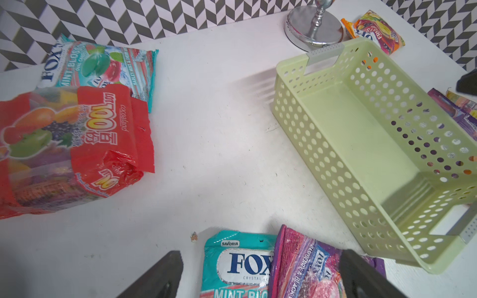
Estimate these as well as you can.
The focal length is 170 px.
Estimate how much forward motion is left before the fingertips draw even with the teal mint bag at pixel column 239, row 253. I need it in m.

0.075 m.

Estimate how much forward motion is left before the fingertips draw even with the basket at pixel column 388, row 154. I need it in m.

0.216 m.

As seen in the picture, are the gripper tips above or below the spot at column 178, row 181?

Below.

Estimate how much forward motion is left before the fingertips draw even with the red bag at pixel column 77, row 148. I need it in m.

0.112 m.

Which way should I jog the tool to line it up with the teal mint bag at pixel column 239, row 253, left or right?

Left.

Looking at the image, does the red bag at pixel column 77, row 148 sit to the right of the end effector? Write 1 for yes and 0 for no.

0

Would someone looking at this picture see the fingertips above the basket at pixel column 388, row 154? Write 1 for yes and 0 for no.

0.

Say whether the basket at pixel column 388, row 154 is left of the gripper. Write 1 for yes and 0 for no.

0

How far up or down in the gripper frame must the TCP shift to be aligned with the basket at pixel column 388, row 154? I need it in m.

Down: 0.047 m.

